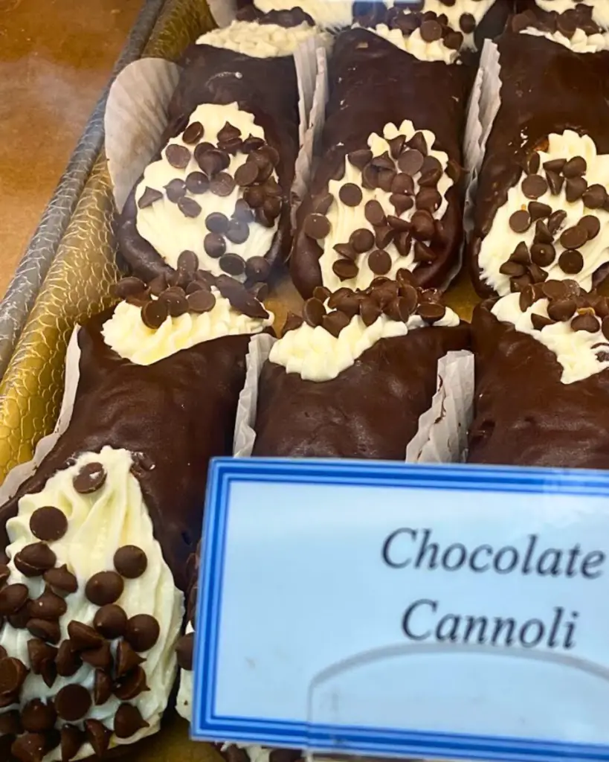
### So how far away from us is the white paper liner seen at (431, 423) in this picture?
Maybe 13.3 in.

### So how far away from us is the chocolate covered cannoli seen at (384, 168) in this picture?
Maybe 15.7 in.

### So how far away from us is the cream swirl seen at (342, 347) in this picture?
Maybe 13.7 in.

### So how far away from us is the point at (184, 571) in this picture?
Maybe 12.6 in.

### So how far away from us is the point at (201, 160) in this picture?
Maybe 15.9 in.

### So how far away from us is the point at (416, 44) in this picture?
Maybe 17.3 in.

